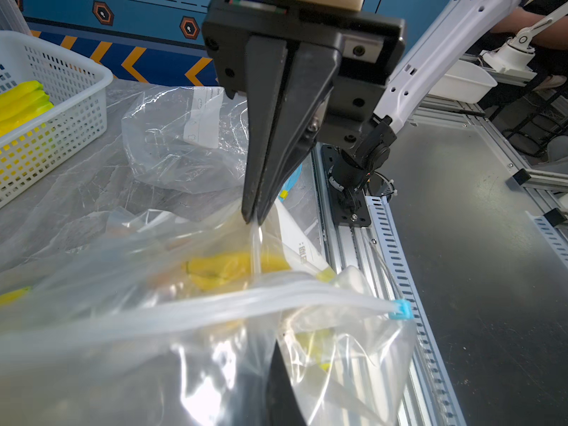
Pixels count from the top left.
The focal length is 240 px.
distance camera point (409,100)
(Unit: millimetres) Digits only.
362

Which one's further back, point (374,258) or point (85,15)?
point (85,15)

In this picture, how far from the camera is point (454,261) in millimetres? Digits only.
450

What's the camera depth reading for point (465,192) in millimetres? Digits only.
569

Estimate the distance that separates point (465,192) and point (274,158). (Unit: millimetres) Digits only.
609

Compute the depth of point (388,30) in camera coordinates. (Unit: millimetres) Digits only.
122

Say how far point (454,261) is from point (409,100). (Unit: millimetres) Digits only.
276

